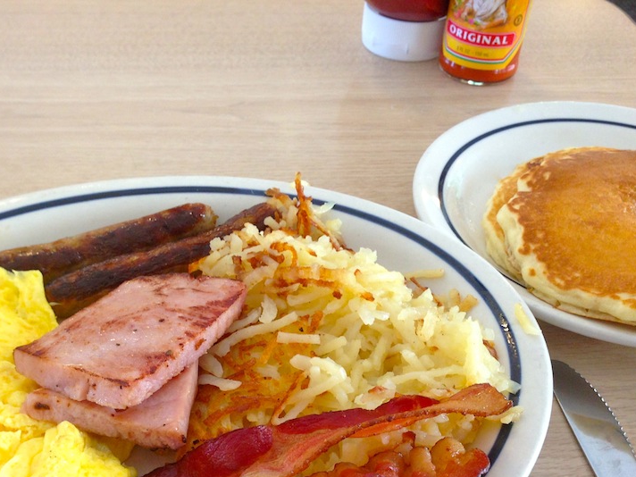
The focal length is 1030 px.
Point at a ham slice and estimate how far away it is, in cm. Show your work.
Pixel: (134, 338)
Endpoints: (33, 380), (246, 292)
Span in pixels = √((246 - 33)² + (380 - 292)²) = 230 px
Physical span ≈ 8.4 cm
Depth = focal length · physical span / span in pixels = 1030 · 8.4 / 230 = 37.6 cm
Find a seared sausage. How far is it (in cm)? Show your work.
Pixel: (107, 240)
Endpoints: (1, 266), (215, 215)
Span in pixels = √((215 - 1)² + (266 - 215)²) = 220 px
Physical span ≈ 9.2 cm
Depth = focal length · physical span / span in pixels = 1030 · 9.2 / 220 = 43.1 cm
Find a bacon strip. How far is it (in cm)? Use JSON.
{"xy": [246, 472], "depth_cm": 34.0}
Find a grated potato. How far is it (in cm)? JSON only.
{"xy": [337, 353], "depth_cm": 39.4}
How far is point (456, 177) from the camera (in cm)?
52.7
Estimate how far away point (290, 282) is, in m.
0.404
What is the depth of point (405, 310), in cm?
39.6
